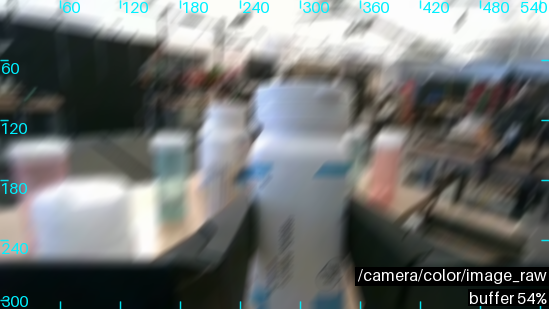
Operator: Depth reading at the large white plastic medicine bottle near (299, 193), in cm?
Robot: 8.7 centimetres, roughly.
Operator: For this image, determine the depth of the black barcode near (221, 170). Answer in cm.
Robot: 24.3 centimetres.
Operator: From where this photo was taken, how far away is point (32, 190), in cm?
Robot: About 15.2 centimetres.
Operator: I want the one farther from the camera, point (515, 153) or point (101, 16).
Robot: Point (101, 16), by depth.
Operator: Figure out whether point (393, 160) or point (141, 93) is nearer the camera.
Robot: Point (393, 160) is closest.
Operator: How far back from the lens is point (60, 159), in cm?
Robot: Close to 15.8 centimetres.
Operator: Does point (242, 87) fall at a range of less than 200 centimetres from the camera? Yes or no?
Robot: no
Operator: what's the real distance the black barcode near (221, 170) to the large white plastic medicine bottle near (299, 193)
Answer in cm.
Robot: Roughly 16.6 centimetres in a straight line.
